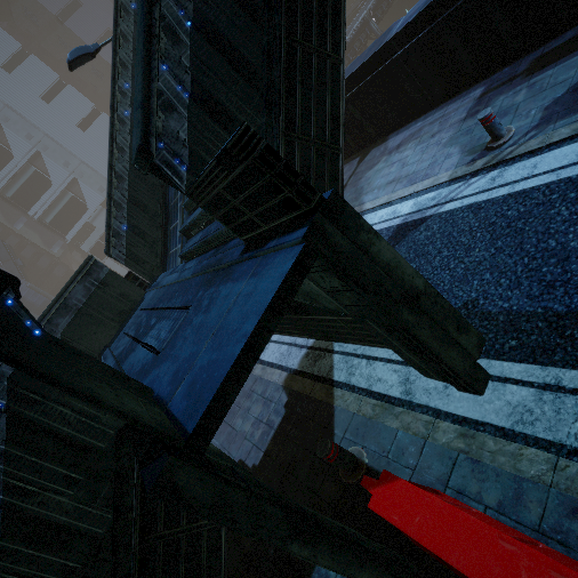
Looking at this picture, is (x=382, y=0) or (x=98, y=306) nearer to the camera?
(x=98, y=306)

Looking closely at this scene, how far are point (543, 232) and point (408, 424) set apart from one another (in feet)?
9.67

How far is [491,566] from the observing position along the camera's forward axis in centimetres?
222

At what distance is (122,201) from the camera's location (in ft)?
20.8

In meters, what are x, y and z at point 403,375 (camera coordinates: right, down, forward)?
(1.57, 1.19, 4.98)

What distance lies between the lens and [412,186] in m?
7.95

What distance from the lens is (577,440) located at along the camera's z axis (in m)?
3.12

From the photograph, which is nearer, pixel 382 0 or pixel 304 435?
pixel 304 435

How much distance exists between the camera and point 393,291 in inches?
78.9

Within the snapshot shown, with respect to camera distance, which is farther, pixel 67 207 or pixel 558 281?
pixel 67 207

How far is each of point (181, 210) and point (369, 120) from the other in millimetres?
7893

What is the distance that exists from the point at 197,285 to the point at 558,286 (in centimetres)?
388

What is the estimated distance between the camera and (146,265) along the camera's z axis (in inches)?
255

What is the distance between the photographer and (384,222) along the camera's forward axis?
26.3ft

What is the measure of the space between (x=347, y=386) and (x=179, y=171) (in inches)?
172

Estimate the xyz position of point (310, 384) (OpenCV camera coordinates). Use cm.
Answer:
(37, 171, 646)

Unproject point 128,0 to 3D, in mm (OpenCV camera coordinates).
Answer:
(-2830, -5067, 6571)

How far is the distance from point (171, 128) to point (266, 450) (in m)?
5.43

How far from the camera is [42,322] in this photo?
553cm

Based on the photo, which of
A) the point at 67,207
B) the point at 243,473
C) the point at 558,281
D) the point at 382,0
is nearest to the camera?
the point at 243,473

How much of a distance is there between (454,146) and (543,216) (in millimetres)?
3481

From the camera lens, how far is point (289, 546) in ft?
5.31

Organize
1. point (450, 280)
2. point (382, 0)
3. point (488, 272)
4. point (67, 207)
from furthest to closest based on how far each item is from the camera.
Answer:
point (67, 207)
point (382, 0)
point (450, 280)
point (488, 272)
